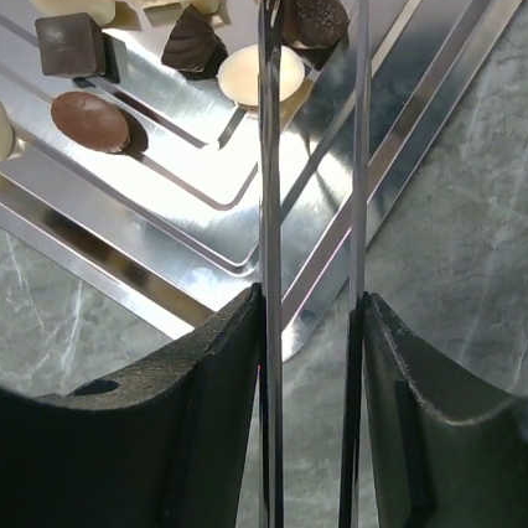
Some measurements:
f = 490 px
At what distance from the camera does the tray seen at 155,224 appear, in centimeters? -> 24.6 cm
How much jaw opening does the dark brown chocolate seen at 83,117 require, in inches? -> 0.9 in
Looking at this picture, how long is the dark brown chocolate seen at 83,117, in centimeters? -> 3.9 cm
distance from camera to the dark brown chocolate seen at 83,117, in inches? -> 9.0 in
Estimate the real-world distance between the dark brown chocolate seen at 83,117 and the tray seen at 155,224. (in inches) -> 2.4 in
